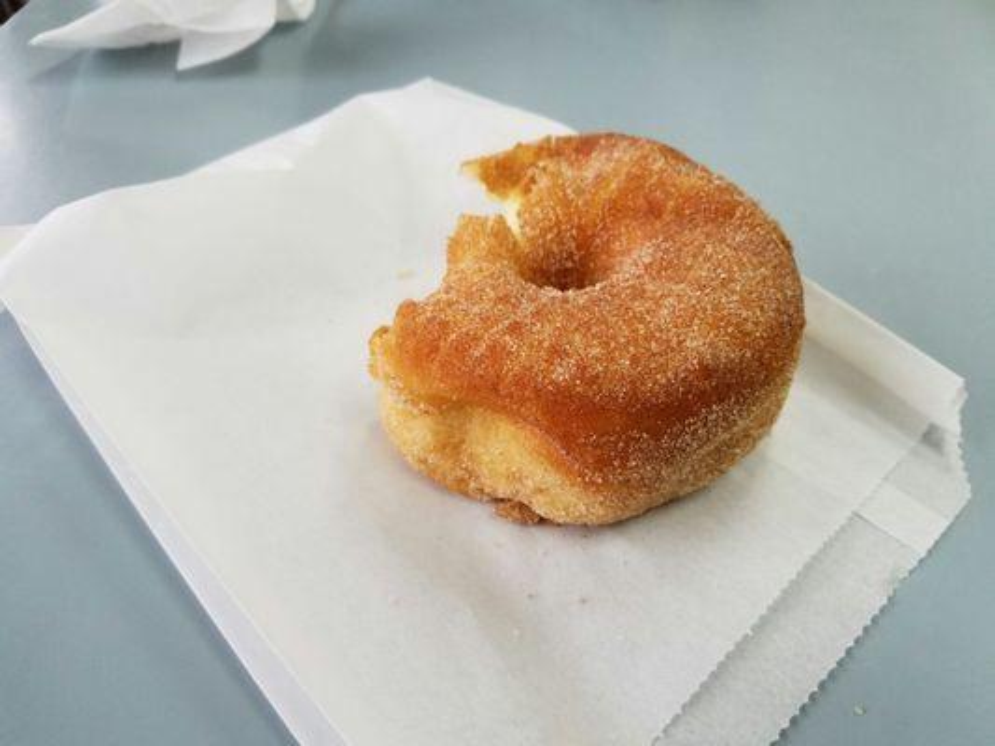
Measured from the camera, the doughnut at 594,332 is 29 cm away.
The distance separating the spot at pixel 497,407 and the spot at pixel 564,594 is roughly 4 cm.
The image puts the spot at pixel 682,424 at a depth of 29 cm.
In camera coordinates, the spot at pixel 497,407 has a depth of 29 cm.
Measured point to point, the doughnut at 594,332 and the spot at pixel 721,601 are 6 cm apart.
Measured from the camera, the spot at pixel 564,594 is 29 cm away.
